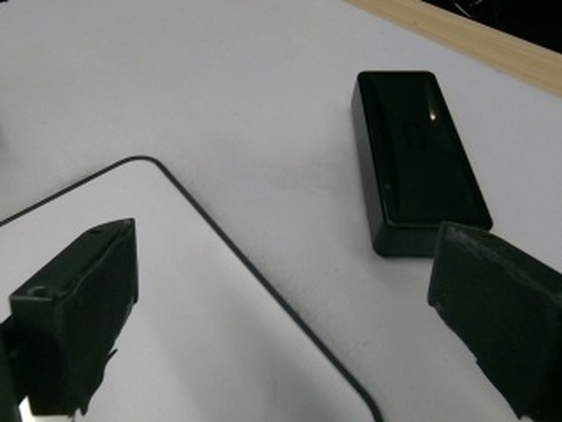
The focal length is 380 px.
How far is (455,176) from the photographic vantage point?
196 mm

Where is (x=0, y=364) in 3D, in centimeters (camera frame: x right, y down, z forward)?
(-3.9, 2.1, 4.9)

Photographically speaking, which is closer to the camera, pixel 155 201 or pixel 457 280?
pixel 457 280

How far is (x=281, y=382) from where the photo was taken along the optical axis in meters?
0.157

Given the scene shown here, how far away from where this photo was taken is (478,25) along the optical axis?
376 millimetres

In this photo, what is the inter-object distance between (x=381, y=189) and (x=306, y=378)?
94 mm

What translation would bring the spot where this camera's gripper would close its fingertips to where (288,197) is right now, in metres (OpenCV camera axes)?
(0.006, -0.014, 0.109)

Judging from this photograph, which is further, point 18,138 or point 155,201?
point 18,138

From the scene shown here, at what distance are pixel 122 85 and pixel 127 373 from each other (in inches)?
8.78

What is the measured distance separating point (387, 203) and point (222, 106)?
14.5cm

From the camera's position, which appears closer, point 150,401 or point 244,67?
point 150,401

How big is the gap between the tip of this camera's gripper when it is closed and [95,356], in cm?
5.9

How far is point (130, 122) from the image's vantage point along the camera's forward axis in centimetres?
26.2

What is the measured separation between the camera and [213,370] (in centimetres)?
15.8

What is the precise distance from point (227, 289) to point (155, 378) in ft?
0.163

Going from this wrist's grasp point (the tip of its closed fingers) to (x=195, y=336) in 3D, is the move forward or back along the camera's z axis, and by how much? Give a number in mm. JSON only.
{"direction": "forward", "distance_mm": 54}

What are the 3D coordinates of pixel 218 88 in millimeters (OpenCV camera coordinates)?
(-48, -93, 286)

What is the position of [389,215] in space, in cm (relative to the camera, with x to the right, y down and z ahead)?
(4.9, 0.2, 18.2)

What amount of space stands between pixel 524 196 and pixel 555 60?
189 millimetres

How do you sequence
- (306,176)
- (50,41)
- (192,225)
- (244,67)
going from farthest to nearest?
(50,41)
(244,67)
(306,176)
(192,225)

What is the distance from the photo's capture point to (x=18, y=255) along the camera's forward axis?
189 mm

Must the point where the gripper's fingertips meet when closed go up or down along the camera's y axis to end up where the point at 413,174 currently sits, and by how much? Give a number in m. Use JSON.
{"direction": "up", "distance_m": 0.024}

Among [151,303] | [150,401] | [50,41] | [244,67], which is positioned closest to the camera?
[150,401]

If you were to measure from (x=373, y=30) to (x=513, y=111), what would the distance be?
0.133 meters

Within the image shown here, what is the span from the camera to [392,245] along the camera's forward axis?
0.189 meters

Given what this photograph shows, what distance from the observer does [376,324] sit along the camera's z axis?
0.177 m

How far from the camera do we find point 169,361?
0.160m
